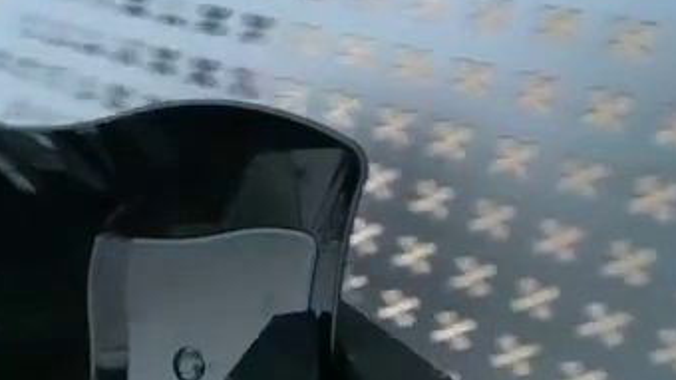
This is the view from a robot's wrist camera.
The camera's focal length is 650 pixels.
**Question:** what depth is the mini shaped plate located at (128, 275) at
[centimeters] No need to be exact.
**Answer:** Approx. 14 cm

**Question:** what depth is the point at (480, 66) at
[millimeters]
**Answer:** Approx. 135 mm

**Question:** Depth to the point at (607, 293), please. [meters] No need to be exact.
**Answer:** Approx. 0.13 m

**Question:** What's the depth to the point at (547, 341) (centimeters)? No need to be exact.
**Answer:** Approx. 14 cm

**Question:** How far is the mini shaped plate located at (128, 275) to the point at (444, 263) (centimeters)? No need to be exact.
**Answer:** Approx. 7 cm

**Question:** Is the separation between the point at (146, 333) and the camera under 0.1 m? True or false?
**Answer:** False

